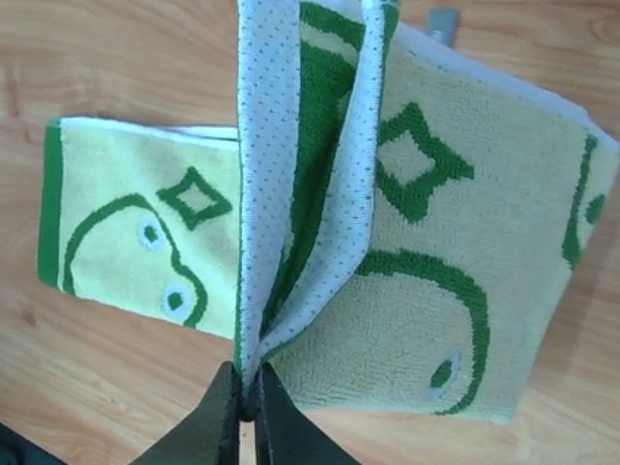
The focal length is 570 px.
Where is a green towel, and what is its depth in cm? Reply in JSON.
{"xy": [392, 245], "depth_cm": 15.6}
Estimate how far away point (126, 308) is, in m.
0.383
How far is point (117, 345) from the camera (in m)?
0.408
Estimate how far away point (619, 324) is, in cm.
24.4
